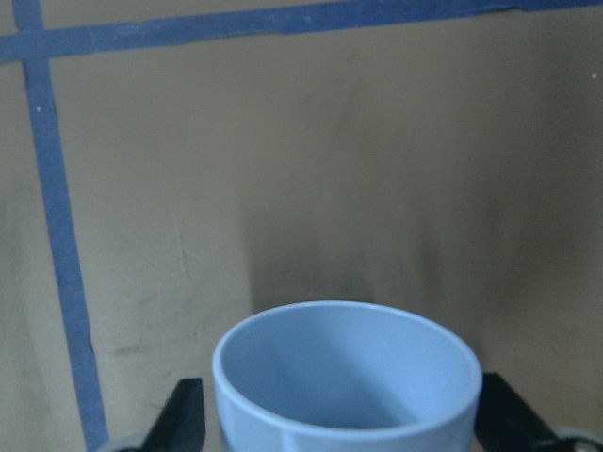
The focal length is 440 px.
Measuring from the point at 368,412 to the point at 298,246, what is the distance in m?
0.07

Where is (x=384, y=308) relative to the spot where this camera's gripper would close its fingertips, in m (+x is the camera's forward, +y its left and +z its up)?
(0.002, -0.018, 0.028)

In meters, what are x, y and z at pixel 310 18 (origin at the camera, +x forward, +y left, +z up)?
(0.160, -0.003, 0.077)

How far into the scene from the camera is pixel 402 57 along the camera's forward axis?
0.531 feet

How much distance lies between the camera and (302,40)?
0.527 feet

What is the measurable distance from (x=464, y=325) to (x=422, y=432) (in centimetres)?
7.0

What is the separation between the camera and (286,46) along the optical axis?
0.527 ft

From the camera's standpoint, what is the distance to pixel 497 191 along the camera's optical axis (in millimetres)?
168

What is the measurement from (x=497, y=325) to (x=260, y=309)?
0.10 metres

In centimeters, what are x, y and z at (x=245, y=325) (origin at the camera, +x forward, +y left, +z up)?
(15.7, 2.1, -3.5)

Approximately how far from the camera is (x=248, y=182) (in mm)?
166

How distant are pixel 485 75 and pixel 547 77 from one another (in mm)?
24

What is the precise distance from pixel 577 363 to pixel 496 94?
11.3 cm

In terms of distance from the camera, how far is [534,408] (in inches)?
7.06

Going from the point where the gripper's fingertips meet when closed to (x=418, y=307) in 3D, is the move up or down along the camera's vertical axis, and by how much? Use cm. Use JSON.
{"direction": "up", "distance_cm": 2.6}

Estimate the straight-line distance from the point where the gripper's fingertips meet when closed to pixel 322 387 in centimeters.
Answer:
0.8

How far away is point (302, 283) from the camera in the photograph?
171mm

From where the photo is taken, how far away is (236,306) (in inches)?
6.78

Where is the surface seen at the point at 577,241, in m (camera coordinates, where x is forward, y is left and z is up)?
(0.171, -0.108, -0.005)

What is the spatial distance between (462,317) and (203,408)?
104mm

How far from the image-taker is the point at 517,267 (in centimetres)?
17.2

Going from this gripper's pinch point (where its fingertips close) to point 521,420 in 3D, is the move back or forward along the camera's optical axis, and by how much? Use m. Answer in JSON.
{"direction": "back", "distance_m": 0.047}
